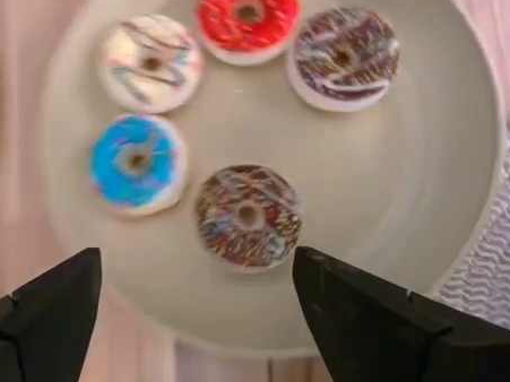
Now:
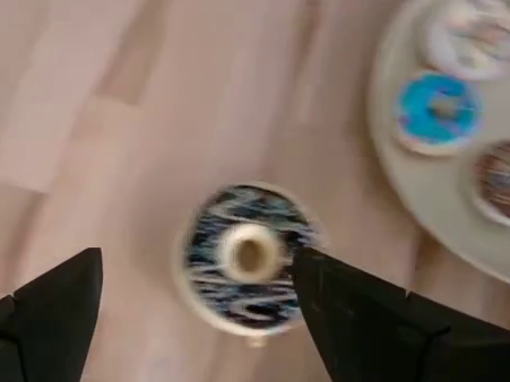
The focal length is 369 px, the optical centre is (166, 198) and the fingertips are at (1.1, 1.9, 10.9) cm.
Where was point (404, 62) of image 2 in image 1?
[85, 119]
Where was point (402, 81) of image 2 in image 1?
[90, 142]
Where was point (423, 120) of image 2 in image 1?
[116, 182]
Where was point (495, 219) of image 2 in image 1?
[230, 269]
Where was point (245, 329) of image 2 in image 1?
out of view
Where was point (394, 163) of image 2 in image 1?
[109, 237]
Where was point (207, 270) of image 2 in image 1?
out of view
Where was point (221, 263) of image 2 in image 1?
out of view
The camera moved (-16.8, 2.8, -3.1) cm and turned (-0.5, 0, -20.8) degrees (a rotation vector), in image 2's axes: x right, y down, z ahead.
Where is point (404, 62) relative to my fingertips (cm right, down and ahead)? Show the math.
Match in image 1: (85, 119)
Lens distortion: small
Without the rotation = (85, 119) rotated by (0.5, 0, 20.8) degrees = (119, 92)
Shift in x = 119 − 404 = -285 px
Pixels from centre = 119 − 166 = -47 px
Depth = (focal length × move right − pixels from centre × move ahead) ÷ shift = (369 × (-16.8) − (-47) × (-3.1)) ÷ (-285) = (-6199.2 − 145.7) ÷ (-285) = -6344.9 ÷ (-285) = 22.3 cm
Right of the camera = (x − centre x) × depth ÷ focal length = (404 − 166) × 22.3 ÷ 369 = 14.4 cm
Down from the camera = (y − centre y) × depth ÷ focal length = (62 − 198) × 22.3 ÷ 369 = -8.2 cm
From the fingertips = (right, down, depth) − fingertips = (14.4, -8.2, 22.3) − (1.1, 1.9, 10.9) = (13.3, -10.1, 11.4) cm
Would the fingertips close on that exact spot? no
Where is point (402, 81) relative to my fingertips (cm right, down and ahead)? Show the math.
Match in image 1: (90, 142)
Lens distortion: small
Without the rotation = (90, 142) rotated by (0.5, 0, 20.8) degrees = (115, 115)
Shift in x = 115 − 402 = -287 px
Pixels from centre = 115 − 166 = -51 px
Depth = (focal length × move right − pixels from centre × move ahead) ÷ shift = (369 × (-16.8) − (-51) × (-3.1)) ÷ (-287) = (-6199.2 − 158.1) ÷ (-287) = -6357.3 ÷ (-287) = 22.2 cm
Right of the camera = (x − centre x) × depth ÷ focal length = (402 − 166) × 22.2 ÷ 369 = 14.2 cm
Down from the camera = (y − centre y) × depth ÷ focal length = (81 − 198) × 22.2 ÷ 369 = -7.0 cm
From the fingertips = (right, down, depth) − fingertips = (14.2, -7.0, 22.2) − (1.1, 1.9, 10.9) = (13.1, -8.9, 11.3) cm
Would the fingertips close on that exact spot? no
